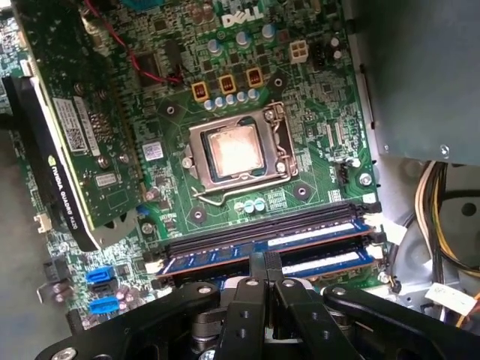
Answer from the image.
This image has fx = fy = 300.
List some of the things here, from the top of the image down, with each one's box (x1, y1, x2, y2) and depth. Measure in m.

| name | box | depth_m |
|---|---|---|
| red wire | [85, 0, 182, 83] | 0.198 |
| green motherboard | [1, 0, 376, 328] | 0.201 |
| gray metal box | [352, 0, 480, 165] | 0.135 |
| silver CPU processor | [182, 102, 298, 206] | 0.198 |
| black yellow cable bundle | [415, 161, 480, 283] | 0.195 |
| blue RAM stick | [158, 220, 372, 277] | 0.192 |
| blue RAM stick | [282, 249, 375, 278] | 0.185 |
| blue RAM stick | [86, 266, 114, 284] | 0.214 |
| blue RAM stick | [88, 296, 119, 314] | 0.222 |

